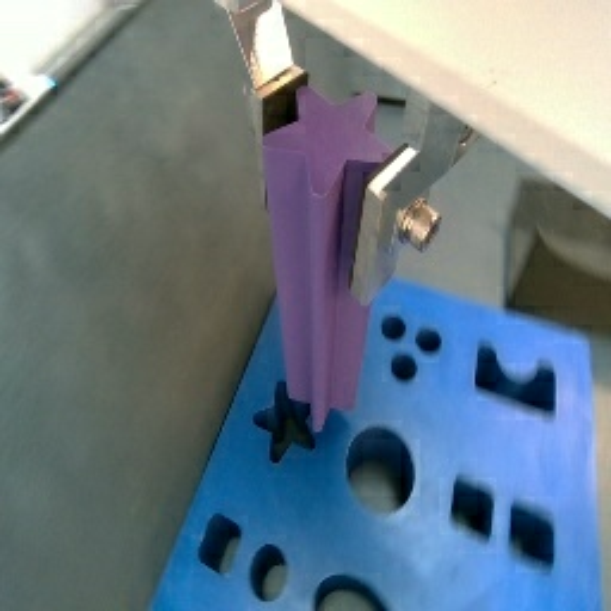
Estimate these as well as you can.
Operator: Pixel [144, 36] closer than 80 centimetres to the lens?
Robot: yes
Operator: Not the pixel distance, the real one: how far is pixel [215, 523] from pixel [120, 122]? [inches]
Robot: 9.3 inches
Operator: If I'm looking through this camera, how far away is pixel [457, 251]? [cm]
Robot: 37.7 centimetres
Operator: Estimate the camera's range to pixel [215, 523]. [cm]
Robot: 23.9 centimetres
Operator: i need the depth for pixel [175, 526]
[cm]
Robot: 27.2 centimetres
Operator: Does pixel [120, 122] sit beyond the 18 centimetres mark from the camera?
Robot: yes
